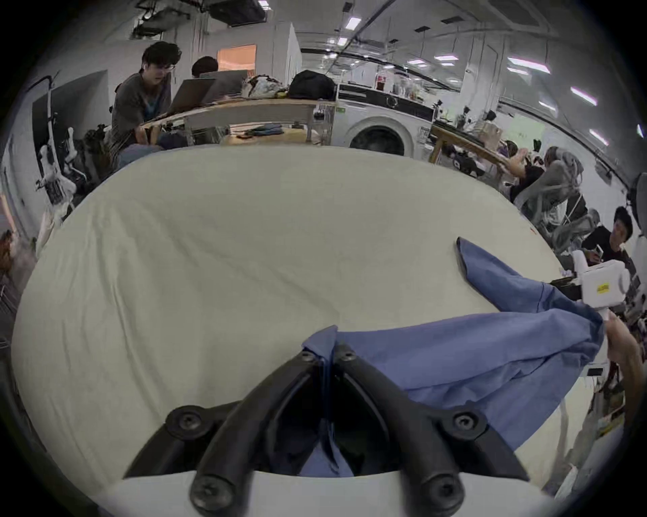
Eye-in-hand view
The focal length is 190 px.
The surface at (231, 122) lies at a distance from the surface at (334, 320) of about 1172 mm.
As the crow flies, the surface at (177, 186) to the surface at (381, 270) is 484 mm.
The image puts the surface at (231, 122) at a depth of 821 mm.
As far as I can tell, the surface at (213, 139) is 1082 mm from the camera.
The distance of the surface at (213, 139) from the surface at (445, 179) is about 1482 mm.
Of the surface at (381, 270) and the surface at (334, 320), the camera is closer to the surface at (334, 320).
